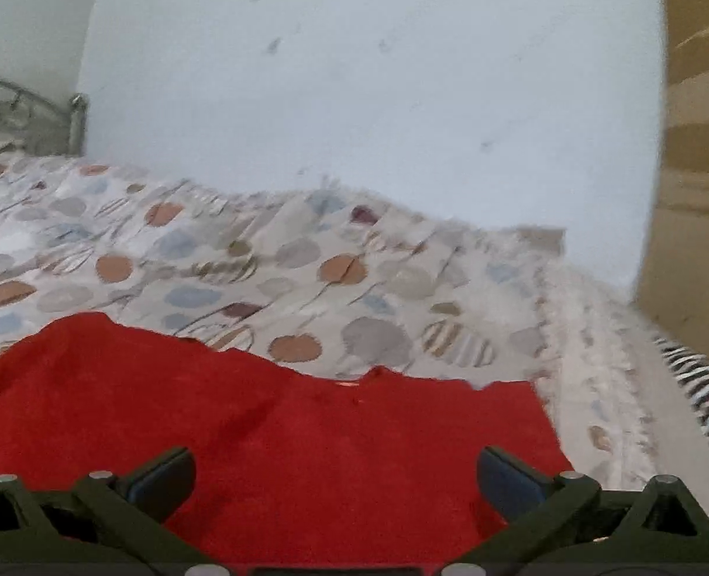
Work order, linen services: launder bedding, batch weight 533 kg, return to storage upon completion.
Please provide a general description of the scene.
The photo shows a bed covered with a pale fabric patterned with spots in several colours, on which a red cloth is spread in the foreground. A plain, light-coloured wall stands behind the bed, with part of a metal bed frame at the left and a brown surface at the right. Dark gripper fingers are visible along the lower edge.
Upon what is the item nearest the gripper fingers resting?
The red cloth is resting on the bed, on top of the spotted cover.
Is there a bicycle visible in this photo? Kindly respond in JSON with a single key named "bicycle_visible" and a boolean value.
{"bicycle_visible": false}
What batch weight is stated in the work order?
533 kg
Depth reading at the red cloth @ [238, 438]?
23.8 cm
